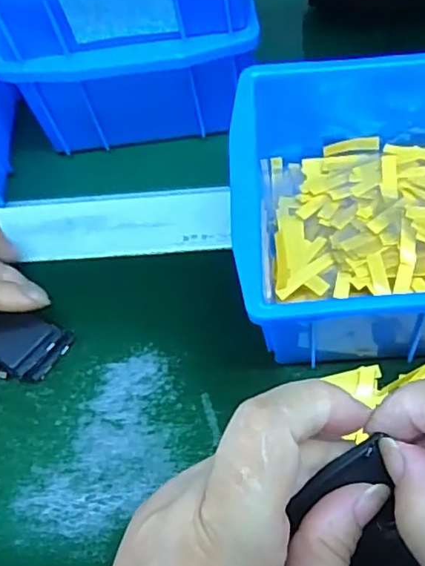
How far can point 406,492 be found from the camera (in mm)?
145

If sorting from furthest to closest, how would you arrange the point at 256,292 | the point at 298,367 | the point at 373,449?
the point at 298,367, the point at 256,292, the point at 373,449

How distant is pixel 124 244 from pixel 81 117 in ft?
0.247

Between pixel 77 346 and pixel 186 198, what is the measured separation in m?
0.105

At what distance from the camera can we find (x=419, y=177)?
304mm

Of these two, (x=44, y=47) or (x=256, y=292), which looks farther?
(x=44, y=47)

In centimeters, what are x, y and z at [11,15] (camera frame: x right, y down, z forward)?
(-8.8, -11.5, 31.6)

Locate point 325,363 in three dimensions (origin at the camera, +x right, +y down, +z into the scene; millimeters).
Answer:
(58, 40, 289)

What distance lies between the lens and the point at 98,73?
1.104ft

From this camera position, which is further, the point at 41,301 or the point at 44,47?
the point at 44,47

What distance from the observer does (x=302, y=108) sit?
334 millimetres

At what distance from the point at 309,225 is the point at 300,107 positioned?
0.067m

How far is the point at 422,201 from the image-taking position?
0.292 m

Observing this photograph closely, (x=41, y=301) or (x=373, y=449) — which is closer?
(x=373, y=449)

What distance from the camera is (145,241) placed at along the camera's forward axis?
1.130ft

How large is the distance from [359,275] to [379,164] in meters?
0.067

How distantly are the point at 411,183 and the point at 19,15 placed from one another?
19.7 centimetres

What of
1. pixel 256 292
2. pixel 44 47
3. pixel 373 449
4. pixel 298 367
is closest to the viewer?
pixel 373 449

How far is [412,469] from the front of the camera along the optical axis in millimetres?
146

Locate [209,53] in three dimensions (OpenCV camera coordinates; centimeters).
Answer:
(0.1, -10.9, 32.9)

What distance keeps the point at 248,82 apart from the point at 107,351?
145 mm

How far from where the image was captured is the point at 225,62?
341 mm

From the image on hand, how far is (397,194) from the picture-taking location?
0.977ft
